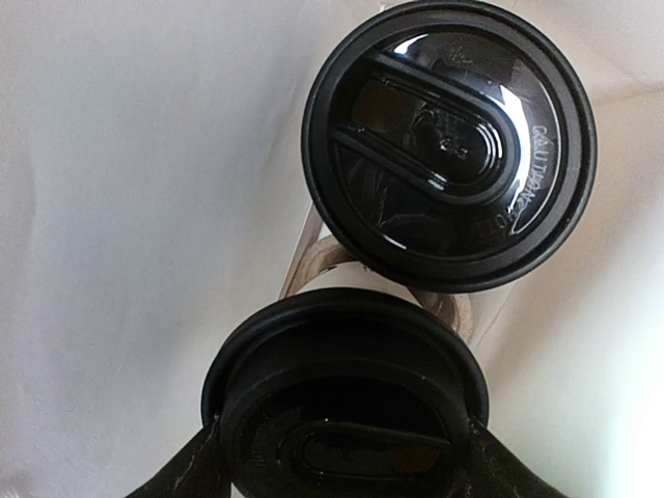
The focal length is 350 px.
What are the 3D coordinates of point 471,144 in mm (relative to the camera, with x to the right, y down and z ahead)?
(39, -33, 96)

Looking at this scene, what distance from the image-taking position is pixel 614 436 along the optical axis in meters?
0.155

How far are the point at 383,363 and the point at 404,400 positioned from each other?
0.036 feet

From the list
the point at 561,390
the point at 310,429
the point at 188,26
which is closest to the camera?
the point at 310,429

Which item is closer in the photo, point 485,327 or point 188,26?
point 188,26

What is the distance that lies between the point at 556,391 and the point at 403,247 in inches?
6.48

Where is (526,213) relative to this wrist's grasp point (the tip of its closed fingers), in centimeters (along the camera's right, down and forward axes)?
(5.5, -6.6, 0.0)

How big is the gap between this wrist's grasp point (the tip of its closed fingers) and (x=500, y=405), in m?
0.161

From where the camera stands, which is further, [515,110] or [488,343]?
[488,343]

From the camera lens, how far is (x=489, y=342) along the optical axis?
0.208m

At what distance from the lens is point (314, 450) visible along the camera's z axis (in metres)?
0.079

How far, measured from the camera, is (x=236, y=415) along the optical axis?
75mm

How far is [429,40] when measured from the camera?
89 millimetres

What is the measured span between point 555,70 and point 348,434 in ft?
0.373

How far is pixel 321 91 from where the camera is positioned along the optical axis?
0.103 metres

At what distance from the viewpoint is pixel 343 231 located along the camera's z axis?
11.1 centimetres

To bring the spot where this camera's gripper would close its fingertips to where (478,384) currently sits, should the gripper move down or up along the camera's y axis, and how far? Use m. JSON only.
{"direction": "up", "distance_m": 0.017}

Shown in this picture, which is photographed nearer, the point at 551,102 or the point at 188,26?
the point at 551,102

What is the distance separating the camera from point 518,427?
196mm

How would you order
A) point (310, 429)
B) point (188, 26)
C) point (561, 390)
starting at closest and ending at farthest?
point (310, 429) → point (188, 26) → point (561, 390)

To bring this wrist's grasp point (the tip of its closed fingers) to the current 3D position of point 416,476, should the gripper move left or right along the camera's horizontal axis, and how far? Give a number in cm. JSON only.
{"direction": "right", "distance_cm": 2.0}

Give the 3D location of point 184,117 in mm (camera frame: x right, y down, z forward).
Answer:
(-87, -78, 175)

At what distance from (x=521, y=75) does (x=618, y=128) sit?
0.423 ft

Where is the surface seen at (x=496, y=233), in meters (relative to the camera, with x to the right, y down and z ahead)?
(0.047, -0.007, 0.097)

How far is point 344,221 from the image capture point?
0.359ft

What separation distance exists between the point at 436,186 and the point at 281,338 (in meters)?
0.063

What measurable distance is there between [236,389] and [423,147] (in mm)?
86
